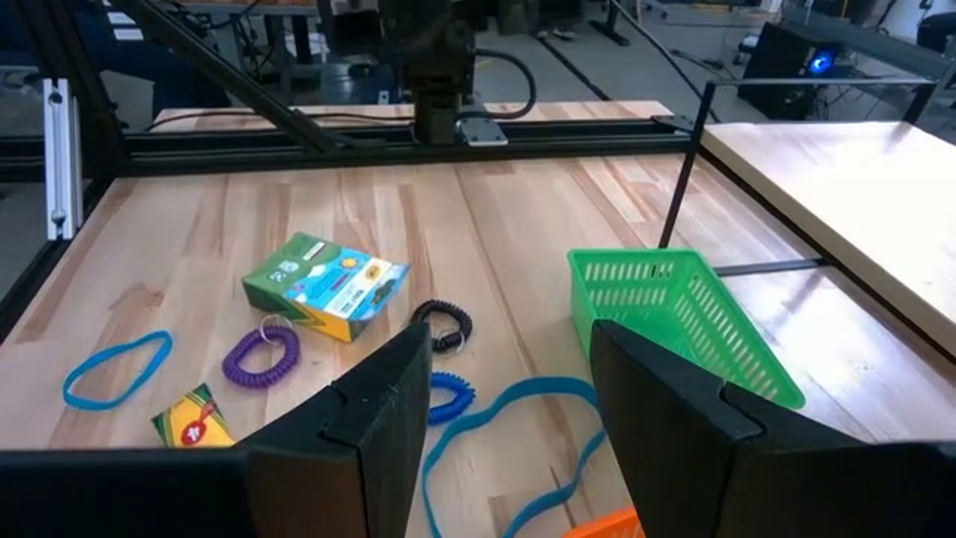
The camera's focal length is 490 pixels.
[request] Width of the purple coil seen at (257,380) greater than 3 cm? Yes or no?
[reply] yes
